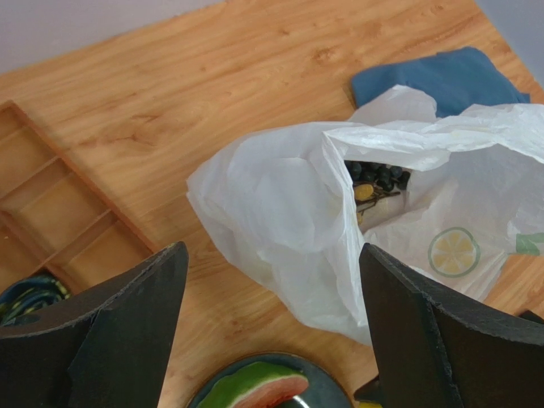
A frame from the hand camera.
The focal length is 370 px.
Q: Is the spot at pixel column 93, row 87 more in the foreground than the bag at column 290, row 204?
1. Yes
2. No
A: 2
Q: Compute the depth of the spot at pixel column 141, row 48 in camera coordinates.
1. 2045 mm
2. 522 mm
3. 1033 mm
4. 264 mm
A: 2
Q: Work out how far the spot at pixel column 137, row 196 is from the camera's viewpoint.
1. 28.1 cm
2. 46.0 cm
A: 2
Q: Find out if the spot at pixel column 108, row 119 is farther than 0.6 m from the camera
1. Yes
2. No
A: 2
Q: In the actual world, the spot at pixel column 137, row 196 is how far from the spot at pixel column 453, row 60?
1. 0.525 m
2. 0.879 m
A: 1
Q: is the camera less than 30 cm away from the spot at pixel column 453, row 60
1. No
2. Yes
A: 1
